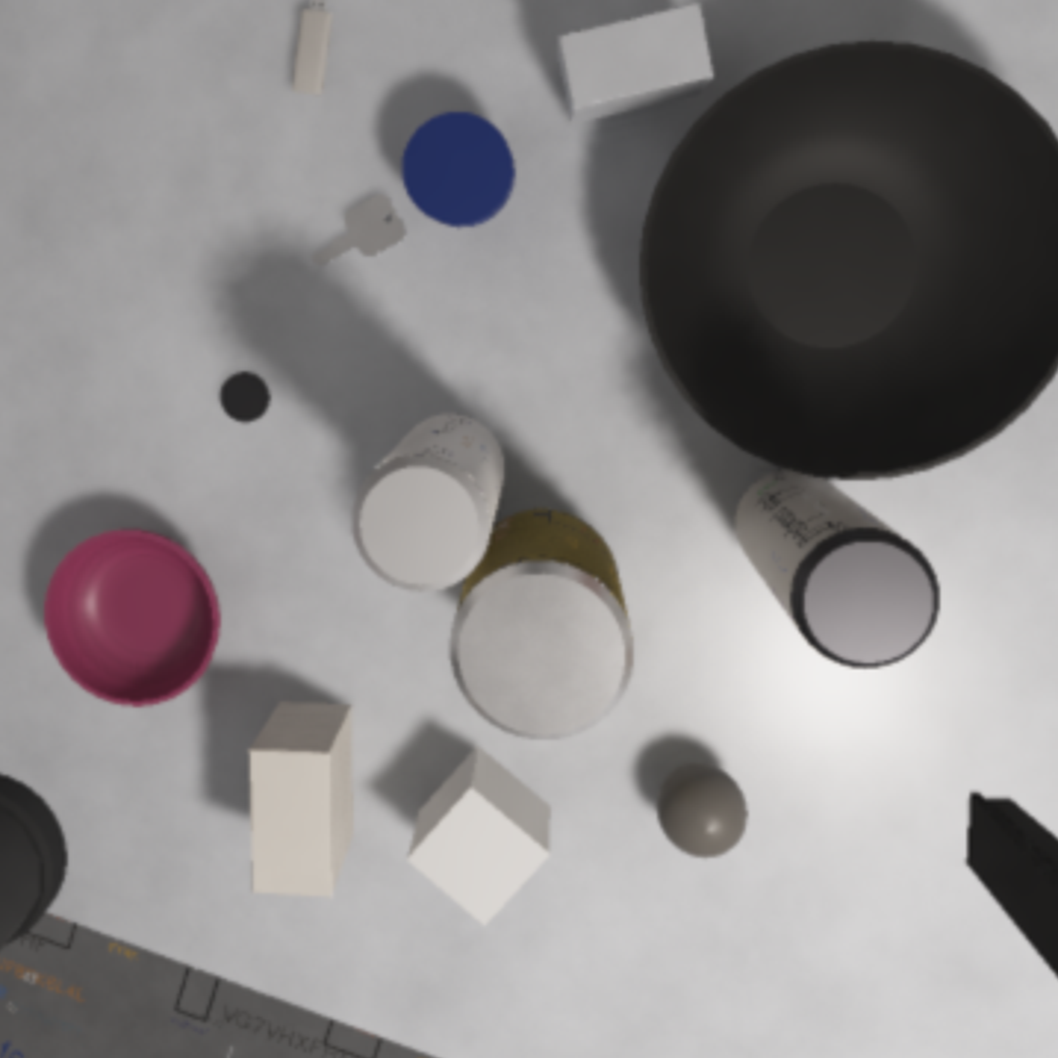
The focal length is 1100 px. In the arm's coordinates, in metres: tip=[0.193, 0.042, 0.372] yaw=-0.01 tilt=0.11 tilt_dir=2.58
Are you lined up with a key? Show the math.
Key: pixel (366, 231)
Going straight down, the gripper lands at: (532, 400)
Offset right in the picture ≈ -0.080 m
Offset up in the picture ≈ 0.085 m
Picture right, in the arm's axes = (cos(yaw), sin(yaw)) = (cos(-0.01), sin(-0.01)) = (1.000, -0.010)
Picture up, in the arm's axes = (-sin(yaw), cos(yaw)) = (0.010, 1.000)
Move = offset right * picture right + offset up * picture up = -0.080 * (1.000, -0.010) + 0.085 * (0.010, 1.000) = (-0.079, 0.086) m
New position = tip + move = (0.193, 0.042) + (-0.079, 0.086) = (0.114, 0.128) m
Distance to move = sqrt((-0.079)^2 + 0.086^2) = 0.117 m
Lined up (within 0.02 m)? 0.117 >= 0.02, so no
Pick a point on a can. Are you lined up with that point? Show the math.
Can: pixel (431, 505)
Going straight down, the gripper lands at: (532, 400)
Offset right in the picture ≈ -0.036 m
Offset up in the picture ≈ -0.023 m
Picture right, in the arm's axes = (cos(yaw), sin(yaw)) = (cos(-0.01), sin(-0.01)) = (1.000, -0.010)
Picture up, in the arm's axes = (-sin(yaw), cos(yaw)) = (0.010, 1.000)
Move = offset right * picture right + offset up * picture up = -0.036 * (1.000, -0.010) + (-0.023) * (0.010, 1.000) = (-0.036, -0.023) m
New position = tip + move = (0.193, 0.042) + (-0.036, -0.023) = (0.157, 0.019) m
Distance to move = sqrt((-0.036)^2 + (-0.023)^2) = 0.043 m
Lined up (within 0.02 m)? 0.043 >= 0.02, so no
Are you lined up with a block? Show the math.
Block: pixel (635, 63)
Going straight down, the gripper lands at: (532, 400)
Offset right in the picture ≈ 0.046 m
Offset up in the picture ≈ 0.150 m
Picture right, in the arm's axes = (cos(yaw), sin(yaw)) = (cos(-0.01), sin(-0.01)) = (1.000, -0.010)
Picture up, in the arm's axes = (-sin(yaw), cos(yaw)) = (0.010, 1.000)
Move = offset right * picture right + offset up * picture up = 0.046 * (1.000, -0.010) + 0.150 * (0.010, 1.000) = (0.048, 0.150) m
New position = tip + move = (0.193, 0.042) + (0.048, 0.150) = (0.241, 0.192) m
Distance to move = sqrt(0.048^2 + 0.150^2) = 0.157 m
Lined up (within 0.02 m)? 0.157 >= 0.02, so no
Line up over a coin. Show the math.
Coin: pixel (246, 396)
Going straight down, the gripper lands at: (532, 400)
Offset right in the picture ≈ -0.144 m
Offset up in the picture ≈ 0.005 m
Picture right, in the arm's axes = (cos(yaw), sin(yaw)) = (cos(-0.01), sin(-0.01)) = (1.000, -0.010)
Picture up, in the arm's axes = (-sin(yaw), cos(yaw)) = (0.010, 1.000)
Move = offset right * picture right + offset up * picture up = -0.144 * (1.000, -0.010) + 0.005 * (0.010, 1.000) = (-0.144, 0.006) m
New position = tip + move = (0.193, 0.042) + (-0.144, 0.006) = (0.049, 0.048) m
Distance to move = sqrt((-0.144)^2 + 0.006^2) = 0.144 m
Already lined up (within 0.02 m)? 0.144 >= 0.02, so no
